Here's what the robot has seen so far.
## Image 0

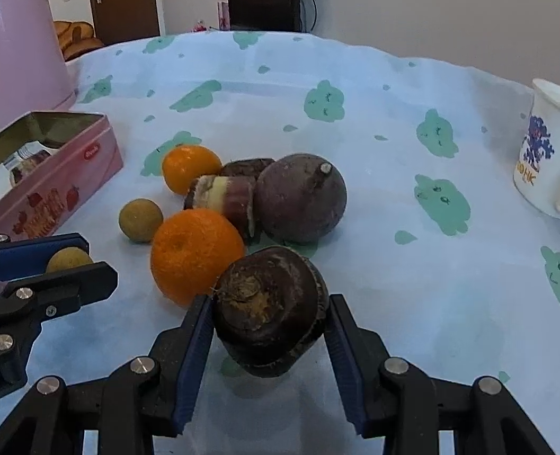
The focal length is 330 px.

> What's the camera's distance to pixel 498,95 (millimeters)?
281 millimetres
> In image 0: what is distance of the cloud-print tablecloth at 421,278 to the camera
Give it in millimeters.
168 millimetres
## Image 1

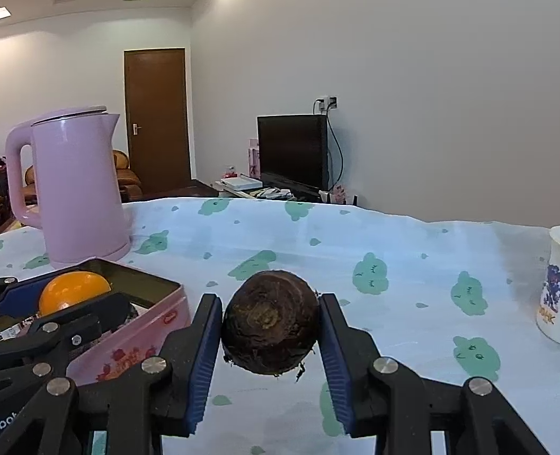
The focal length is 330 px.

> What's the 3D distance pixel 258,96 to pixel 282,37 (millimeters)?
579 millimetres
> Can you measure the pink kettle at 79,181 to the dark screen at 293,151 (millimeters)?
1751 millimetres
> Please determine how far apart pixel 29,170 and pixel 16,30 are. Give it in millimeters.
2018 millimetres
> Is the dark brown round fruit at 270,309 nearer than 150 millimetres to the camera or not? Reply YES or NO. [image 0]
YES
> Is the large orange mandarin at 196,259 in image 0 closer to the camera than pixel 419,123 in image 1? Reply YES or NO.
YES
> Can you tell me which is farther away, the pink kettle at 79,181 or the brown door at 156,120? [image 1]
the brown door
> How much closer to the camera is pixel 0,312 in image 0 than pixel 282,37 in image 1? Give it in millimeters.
2040 millimetres
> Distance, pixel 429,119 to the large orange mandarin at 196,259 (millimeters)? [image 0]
282 millimetres
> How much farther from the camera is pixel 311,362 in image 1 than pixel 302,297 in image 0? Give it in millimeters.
144 millimetres
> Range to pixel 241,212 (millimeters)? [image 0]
170 millimetres
